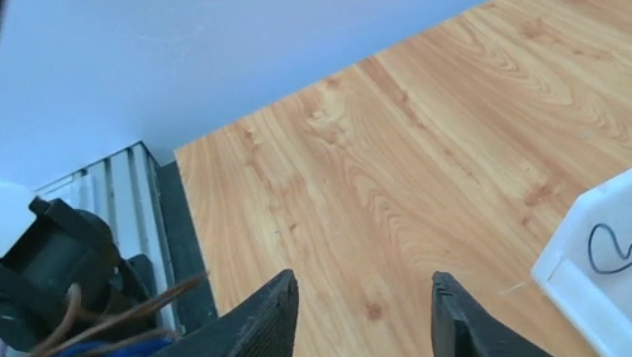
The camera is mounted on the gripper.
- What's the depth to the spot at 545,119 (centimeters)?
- 50.0 centimeters
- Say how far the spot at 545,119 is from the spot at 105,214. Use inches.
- 18.6 inches
